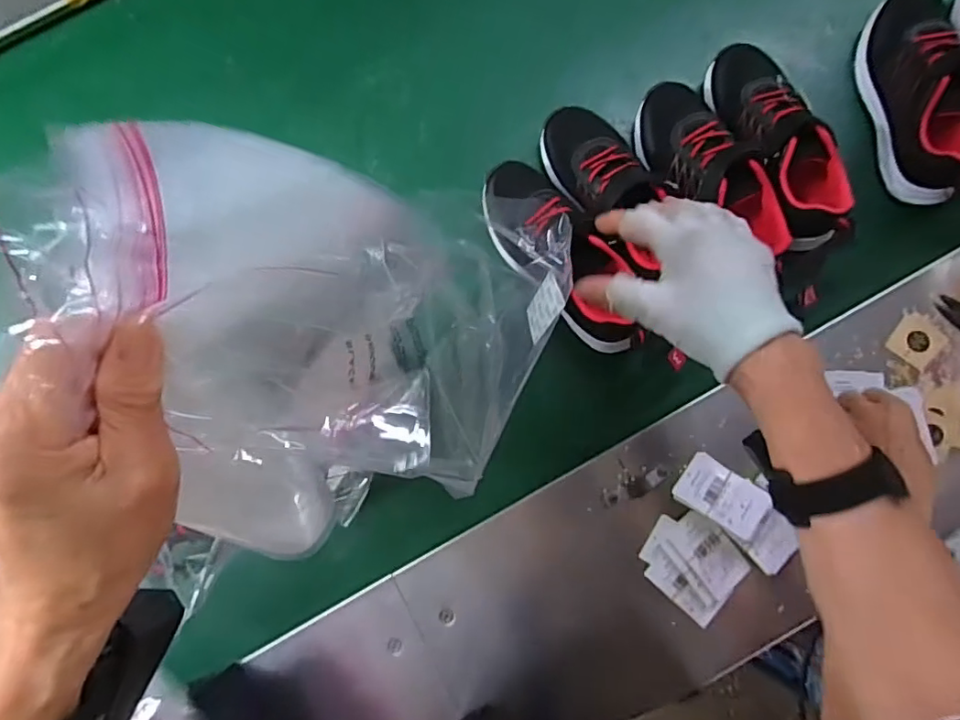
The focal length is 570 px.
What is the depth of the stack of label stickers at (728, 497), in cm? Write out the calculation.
Edge pixels: (684, 471), (762, 522)
Real size ~ 9.4 cm
Apparent size = sqrt((762 - 684)**2 + (522 - 471)**2) = 93 px
Depth = focal length * real size / apparent size = 570 * 9.4 / 93 = 57.6 cm
